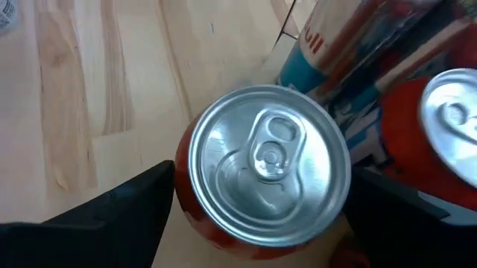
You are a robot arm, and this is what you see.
- fingertips—the red can at (268, 175) distance?
- ~1.2 inches
